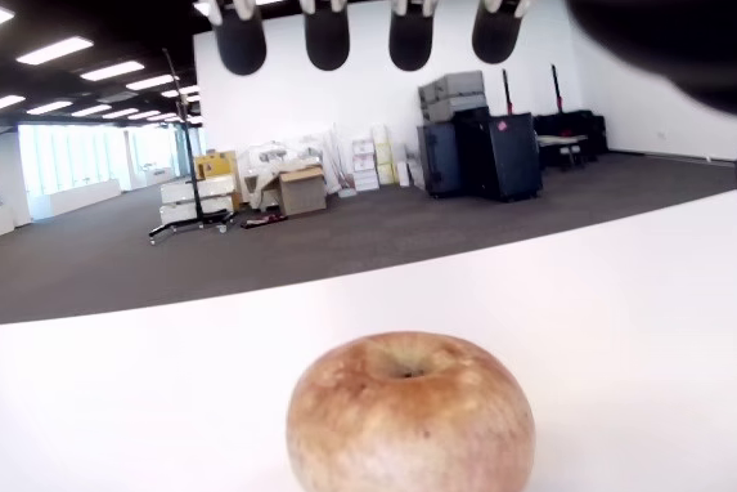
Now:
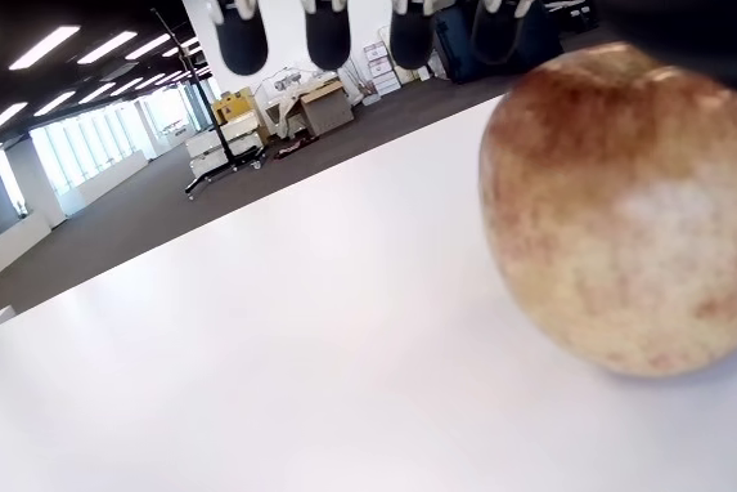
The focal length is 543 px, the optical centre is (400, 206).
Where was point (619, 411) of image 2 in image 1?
out of view
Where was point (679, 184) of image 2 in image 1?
[367, 457]
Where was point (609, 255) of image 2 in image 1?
[327, 476]
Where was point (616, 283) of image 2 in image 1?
[330, 490]
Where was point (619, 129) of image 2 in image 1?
[346, 417]
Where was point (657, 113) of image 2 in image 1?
[369, 416]
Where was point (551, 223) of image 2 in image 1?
[304, 450]
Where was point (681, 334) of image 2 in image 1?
out of view
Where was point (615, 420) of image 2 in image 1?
out of view
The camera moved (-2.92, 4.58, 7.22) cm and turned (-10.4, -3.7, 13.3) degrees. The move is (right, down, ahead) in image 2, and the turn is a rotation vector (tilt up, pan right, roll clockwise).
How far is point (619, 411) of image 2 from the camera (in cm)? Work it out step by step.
Match in image 1: out of view, so can't triangulate
Depth by eye: about 10.6 cm
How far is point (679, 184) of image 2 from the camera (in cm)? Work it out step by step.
Match in image 1: (367, 457)
Lens distortion: too large to triangulate
Depth by eye: about 7.3 cm
